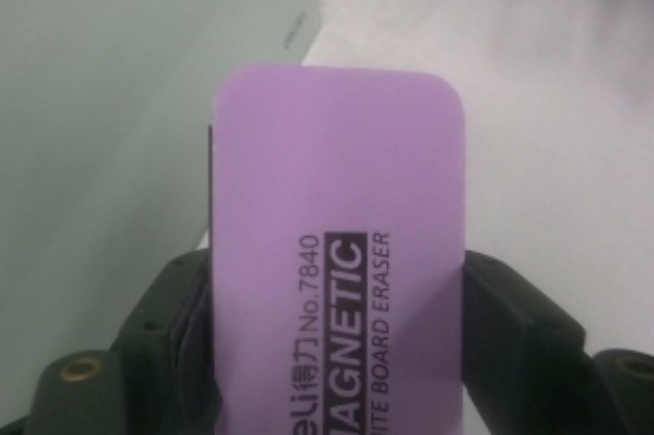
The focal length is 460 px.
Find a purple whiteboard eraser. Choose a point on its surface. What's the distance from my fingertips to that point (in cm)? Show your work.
Where the fingertips would meet: pixel (326, 285), depth ≈ 11.4 cm
Purple whiteboard eraser: pixel (338, 141), depth ≈ 8.4 cm
Forward = object depth - fingertip depth = 8.4 - 11.4 = -3.0 cm
Right of the fingertips ≈ 0.0 cm
Down from the fingertips ≈ -2.8 cm
Straight-line distance = √(forward² + right² + down²) = √((-3.0)² + 0.0² + (-2.8)²) = 4.1 cm
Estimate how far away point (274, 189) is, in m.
0.08
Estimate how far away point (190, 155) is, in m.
0.16
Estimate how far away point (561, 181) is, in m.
0.19
